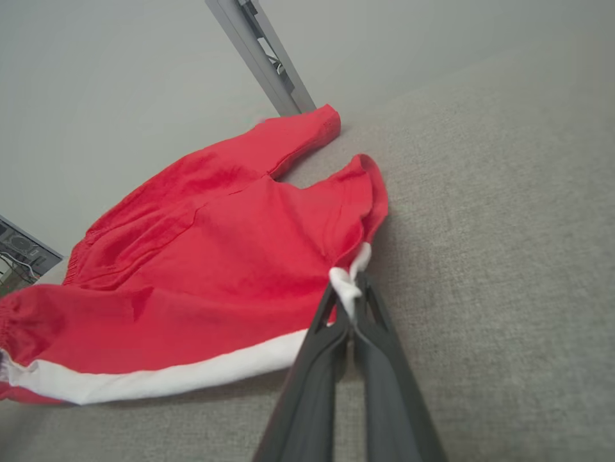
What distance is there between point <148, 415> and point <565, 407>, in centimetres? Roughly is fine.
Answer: 19
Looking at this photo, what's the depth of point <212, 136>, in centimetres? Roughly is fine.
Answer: 72
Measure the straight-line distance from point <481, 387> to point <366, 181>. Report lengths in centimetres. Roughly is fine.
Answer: 13
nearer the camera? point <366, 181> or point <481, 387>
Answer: point <481, 387>
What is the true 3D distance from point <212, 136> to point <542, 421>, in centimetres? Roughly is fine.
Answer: 74
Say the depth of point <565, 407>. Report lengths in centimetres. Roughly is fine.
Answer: 8
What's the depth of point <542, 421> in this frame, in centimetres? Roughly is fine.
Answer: 8
